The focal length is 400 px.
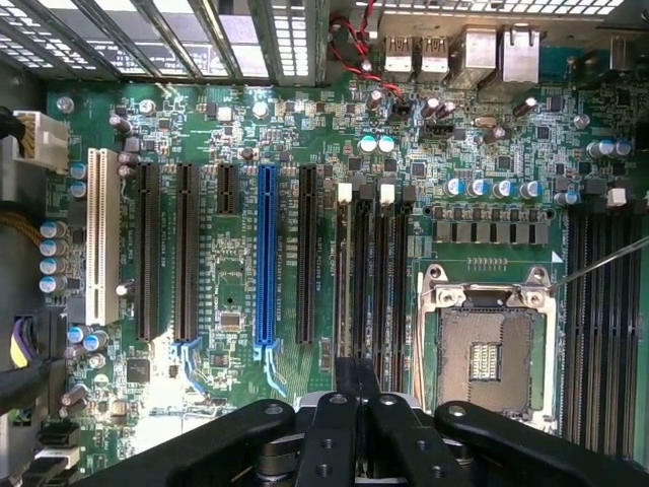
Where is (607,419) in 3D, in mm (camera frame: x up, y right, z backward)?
(-93, 153, -213)

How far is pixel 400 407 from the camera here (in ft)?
0.356

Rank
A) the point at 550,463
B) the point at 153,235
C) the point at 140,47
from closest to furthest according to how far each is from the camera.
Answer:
the point at 550,463
the point at 140,47
the point at 153,235

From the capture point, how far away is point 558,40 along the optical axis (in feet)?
0.623

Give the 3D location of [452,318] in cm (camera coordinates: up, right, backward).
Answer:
(-3.7, 6.8, -21.0)

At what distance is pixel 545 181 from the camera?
21.2 cm

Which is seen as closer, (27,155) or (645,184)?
(27,155)

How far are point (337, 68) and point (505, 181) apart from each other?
104 millimetres

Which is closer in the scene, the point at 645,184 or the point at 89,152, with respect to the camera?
the point at 89,152

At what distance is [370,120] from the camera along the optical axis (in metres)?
0.209

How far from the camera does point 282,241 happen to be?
0.685 feet

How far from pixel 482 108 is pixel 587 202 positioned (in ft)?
0.243

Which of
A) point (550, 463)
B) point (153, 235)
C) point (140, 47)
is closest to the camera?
point (550, 463)

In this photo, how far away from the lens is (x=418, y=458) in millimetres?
80

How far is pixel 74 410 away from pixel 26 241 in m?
0.089

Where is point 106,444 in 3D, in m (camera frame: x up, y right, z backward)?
(-0.104, -0.114, -0.208)

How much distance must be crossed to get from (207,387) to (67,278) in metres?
0.091

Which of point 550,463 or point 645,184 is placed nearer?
point 550,463

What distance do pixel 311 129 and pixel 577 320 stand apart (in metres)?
0.175

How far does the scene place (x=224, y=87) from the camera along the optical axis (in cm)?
20.7

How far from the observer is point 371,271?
209mm

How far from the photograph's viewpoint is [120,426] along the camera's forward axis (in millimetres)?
208

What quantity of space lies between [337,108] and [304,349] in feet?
0.419
